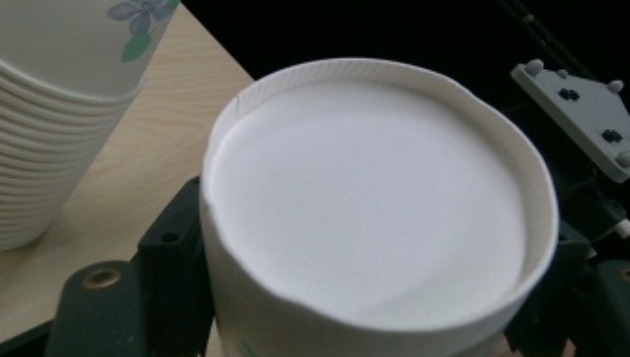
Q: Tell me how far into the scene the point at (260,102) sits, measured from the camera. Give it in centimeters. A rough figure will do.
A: It's about 8 centimeters away.
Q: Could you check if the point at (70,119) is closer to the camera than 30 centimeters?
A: Yes.
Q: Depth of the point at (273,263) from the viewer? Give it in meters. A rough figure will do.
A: Estimated at 0.06 meters.
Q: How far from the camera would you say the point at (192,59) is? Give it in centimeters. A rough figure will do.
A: About 48 centimeters from the camera.
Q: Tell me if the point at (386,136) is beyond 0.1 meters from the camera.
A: No.
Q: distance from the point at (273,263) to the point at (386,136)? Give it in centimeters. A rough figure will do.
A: They're about 3 centimeters apart.
